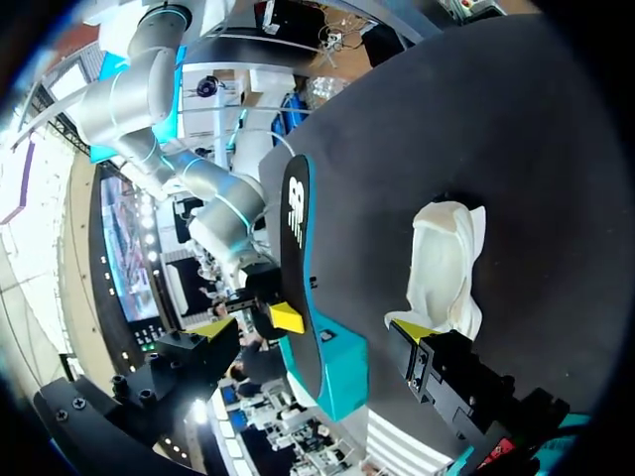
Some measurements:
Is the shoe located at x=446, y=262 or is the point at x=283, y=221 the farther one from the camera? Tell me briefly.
The more distant is the shoe located at x=446, y=262.
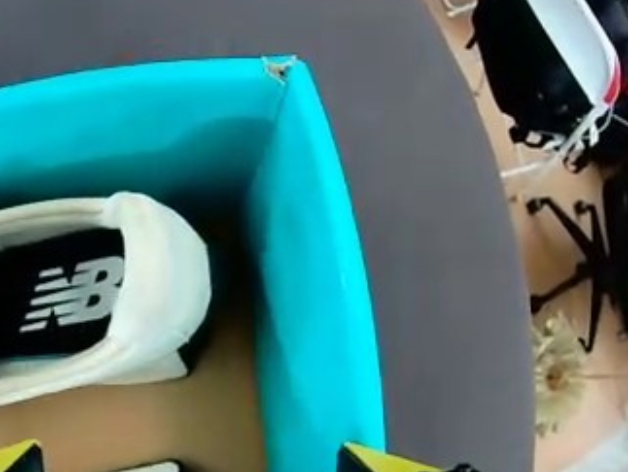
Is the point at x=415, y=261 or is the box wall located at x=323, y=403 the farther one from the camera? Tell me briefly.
The more distant is the point at x=415, y=261.
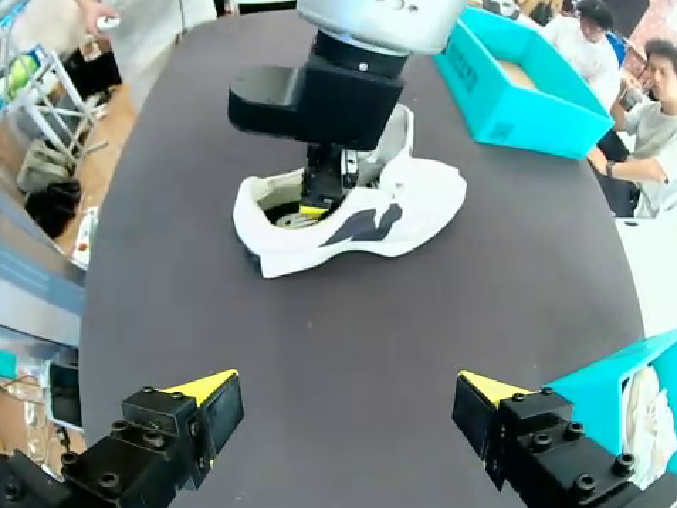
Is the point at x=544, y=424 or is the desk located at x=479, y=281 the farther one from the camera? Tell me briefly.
The more distant is the desk located at x=479, y=281.
